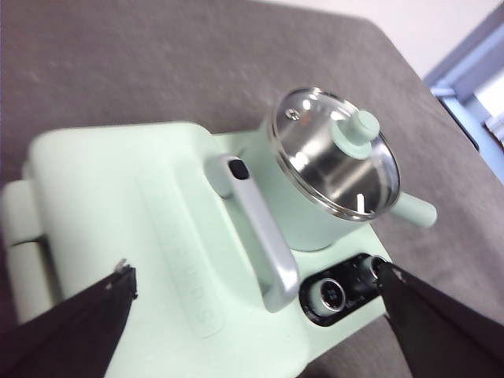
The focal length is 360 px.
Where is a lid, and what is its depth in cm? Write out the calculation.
Pixel: (335, 149)
Edge pixels: (275, 112), (399, 196)
Apparent span = √((399 - 275)² + (196 - 112)²) = 150 px
True span ≈ 14.9 cm
Distance = focal length × true span / apparent span = 360 × 14.9 / 150 = 35.8 cm
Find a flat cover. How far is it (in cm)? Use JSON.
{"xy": [127, 212], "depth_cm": 28.2}
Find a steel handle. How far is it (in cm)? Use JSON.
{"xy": [256, 228], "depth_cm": 28.7}
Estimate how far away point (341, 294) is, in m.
0.353
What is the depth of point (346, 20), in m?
0.925
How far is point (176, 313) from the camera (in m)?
0.258
